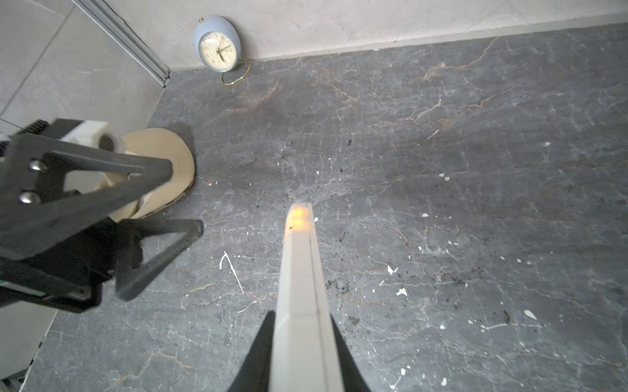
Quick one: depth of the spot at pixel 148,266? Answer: 180 mm
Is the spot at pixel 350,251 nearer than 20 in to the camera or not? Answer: yep
